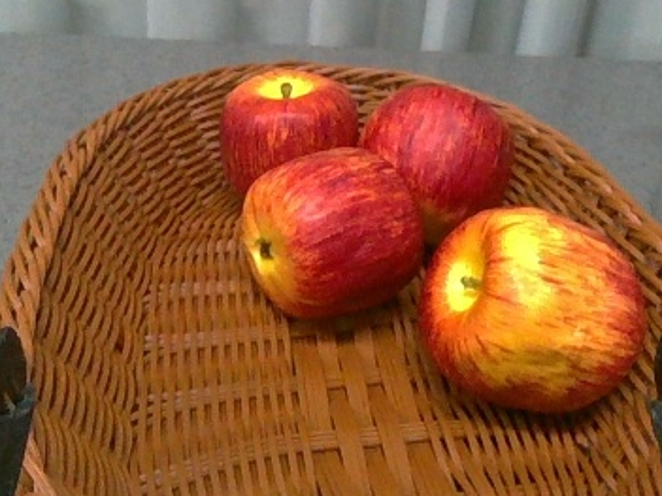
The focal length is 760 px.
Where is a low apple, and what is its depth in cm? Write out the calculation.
Position in the image: (283, 114)
Opposite edges: (222, 145), (348, 91)
Span in pixels = √((348 - 222)² + (145 - 91)²) = 137 px
Physical span ≈ 6.5 cm
Depth = focal length × physical span / span in pixels = 760 × 6.5 / 137 = 36.1 cm
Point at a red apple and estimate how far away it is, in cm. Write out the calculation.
Position in the image: (530, 297)
Opposite edges: (427, 269), (639, 354)
Span in pixels = √((639 - 427)² + (354 - 269)²) = 228 px
Physical span ≈ 7.3 cm
Depth = focal length × physical span / span in pixels = 760 × 7.3 / 228 = 24.3 cm
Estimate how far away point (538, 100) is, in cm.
56.2
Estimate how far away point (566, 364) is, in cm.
23.5
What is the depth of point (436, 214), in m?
0.317
